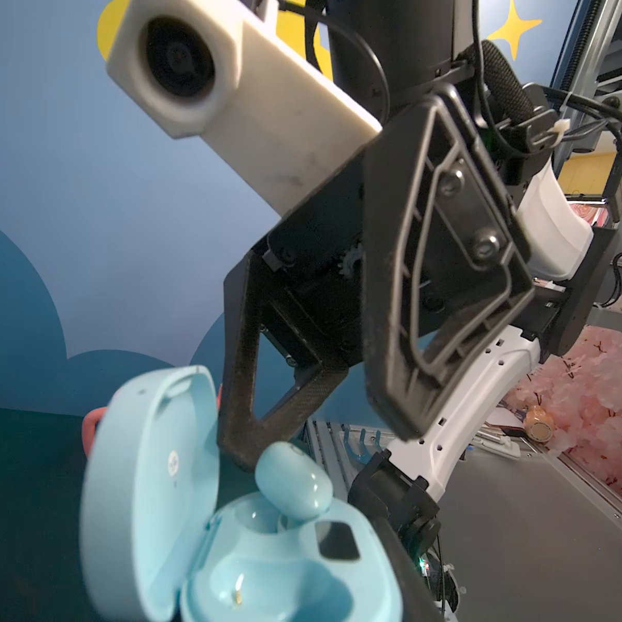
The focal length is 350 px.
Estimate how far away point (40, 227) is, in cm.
50.9
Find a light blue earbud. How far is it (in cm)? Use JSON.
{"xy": [297, 484], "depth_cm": 8.5}
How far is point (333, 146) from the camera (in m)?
0.119
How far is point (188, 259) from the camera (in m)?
0.546
